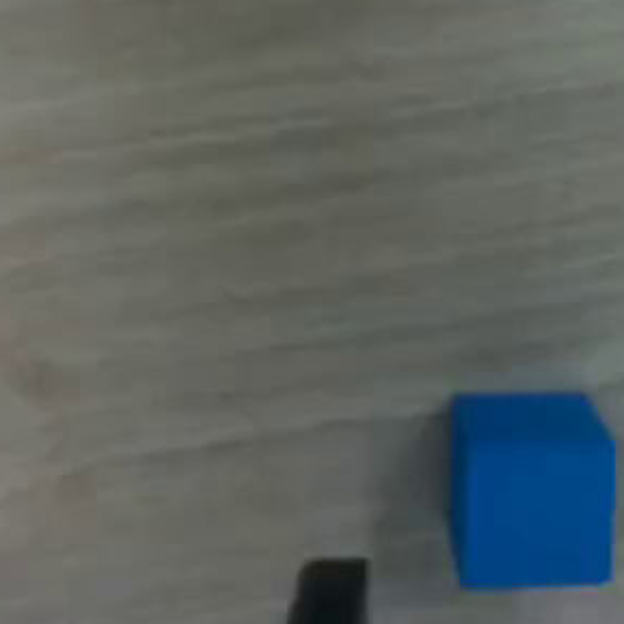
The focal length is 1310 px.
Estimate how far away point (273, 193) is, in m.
0.236
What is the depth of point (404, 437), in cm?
24.3
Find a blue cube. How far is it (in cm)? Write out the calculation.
Pixel: (532, 506)
Endpoints: (532, 396), (532, 586)
Size in pixels = 586 − 396 = 190 px
Real size ≈ 3.3 cm
Distance = focal length × real size / size in pixels = 1310 × 3.3 / 190 = 22.8 cm
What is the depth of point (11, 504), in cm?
23.5
